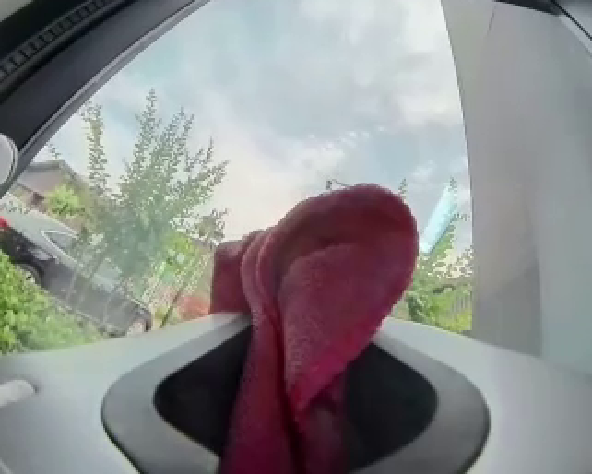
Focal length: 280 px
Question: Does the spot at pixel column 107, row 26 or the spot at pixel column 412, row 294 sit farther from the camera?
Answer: spot at pixel column 412, row 294

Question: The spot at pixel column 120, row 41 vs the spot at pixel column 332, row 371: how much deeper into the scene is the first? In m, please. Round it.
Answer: 0.22

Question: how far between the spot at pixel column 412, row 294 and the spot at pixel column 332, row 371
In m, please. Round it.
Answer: 2.14

